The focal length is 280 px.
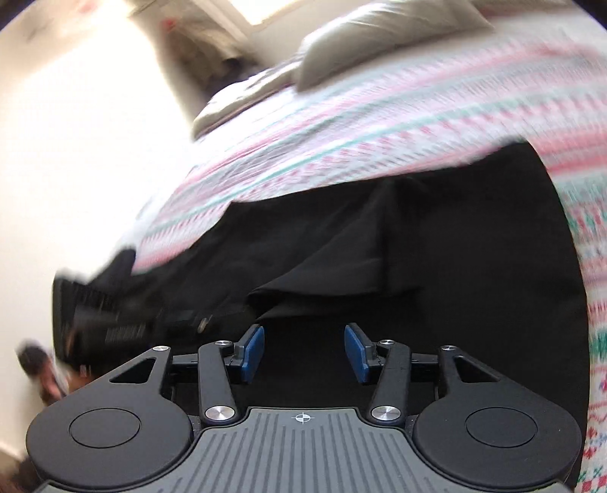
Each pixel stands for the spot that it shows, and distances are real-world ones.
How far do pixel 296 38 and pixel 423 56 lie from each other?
2.091 m

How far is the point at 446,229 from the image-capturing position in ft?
0.678

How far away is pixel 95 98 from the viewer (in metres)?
1.246

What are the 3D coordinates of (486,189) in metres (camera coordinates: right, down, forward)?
(0.154, -0.064, 0.203)

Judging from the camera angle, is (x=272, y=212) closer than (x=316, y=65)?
Yes

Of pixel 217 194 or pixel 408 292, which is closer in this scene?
pixel 408 292

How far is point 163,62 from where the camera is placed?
173.2 cm

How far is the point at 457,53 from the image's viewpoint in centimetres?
43.4

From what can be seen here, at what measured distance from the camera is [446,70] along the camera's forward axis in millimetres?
401

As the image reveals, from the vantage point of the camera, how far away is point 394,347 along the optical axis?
0.093 meters

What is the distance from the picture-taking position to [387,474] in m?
0.038

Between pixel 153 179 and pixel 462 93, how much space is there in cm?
186.9

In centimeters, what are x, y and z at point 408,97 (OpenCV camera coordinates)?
(17.2, -27.9, 39.5)

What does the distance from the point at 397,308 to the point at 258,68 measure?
2623 mm

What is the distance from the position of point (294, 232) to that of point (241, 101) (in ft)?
3.581

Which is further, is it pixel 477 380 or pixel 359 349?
pixel 359 349

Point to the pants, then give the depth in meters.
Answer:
[436, 235], 0.209 meters

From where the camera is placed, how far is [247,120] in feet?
2.985

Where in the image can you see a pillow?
(379, 34)
